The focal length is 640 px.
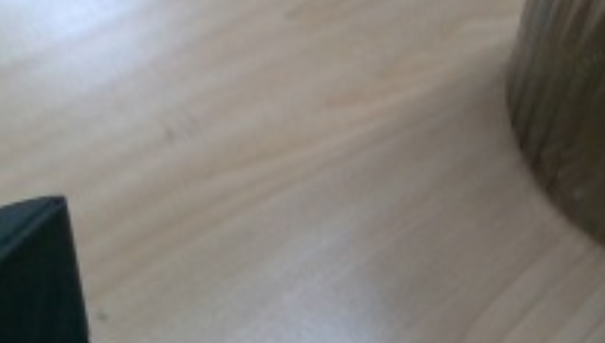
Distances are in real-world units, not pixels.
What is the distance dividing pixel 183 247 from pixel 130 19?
0.128 metres

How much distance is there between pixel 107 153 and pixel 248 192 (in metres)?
0.058

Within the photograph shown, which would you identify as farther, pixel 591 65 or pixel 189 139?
pixel 189 139

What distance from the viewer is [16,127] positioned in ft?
0.869

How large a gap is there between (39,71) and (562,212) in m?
0.222

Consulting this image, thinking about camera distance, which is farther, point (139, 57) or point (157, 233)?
point (139, 57)

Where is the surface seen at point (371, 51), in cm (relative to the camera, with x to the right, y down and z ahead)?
(3.1, -5.3, 29.0)

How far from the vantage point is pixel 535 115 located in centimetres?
23.6

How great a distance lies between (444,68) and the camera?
283mm

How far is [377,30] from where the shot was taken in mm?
299

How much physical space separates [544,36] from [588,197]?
5.9 cm

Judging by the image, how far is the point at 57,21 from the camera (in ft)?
1.000

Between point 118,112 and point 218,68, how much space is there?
46 mm

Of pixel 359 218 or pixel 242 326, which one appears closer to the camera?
pixel 242 326

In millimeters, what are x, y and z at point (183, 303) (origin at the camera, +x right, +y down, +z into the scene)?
(-39, 44, 214)

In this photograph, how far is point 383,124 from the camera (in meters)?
0.263

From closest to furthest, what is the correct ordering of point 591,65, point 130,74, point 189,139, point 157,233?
point 591,65
point 157,233
point 189,139
point 130,74

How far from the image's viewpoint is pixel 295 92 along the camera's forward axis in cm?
27.5

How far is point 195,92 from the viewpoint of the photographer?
0.276 metres

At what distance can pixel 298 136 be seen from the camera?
0.852 ft

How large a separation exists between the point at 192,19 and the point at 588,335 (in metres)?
0.217

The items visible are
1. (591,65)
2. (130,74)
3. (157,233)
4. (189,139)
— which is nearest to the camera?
(591,65)

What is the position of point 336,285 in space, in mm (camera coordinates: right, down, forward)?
(12, 40, 217)
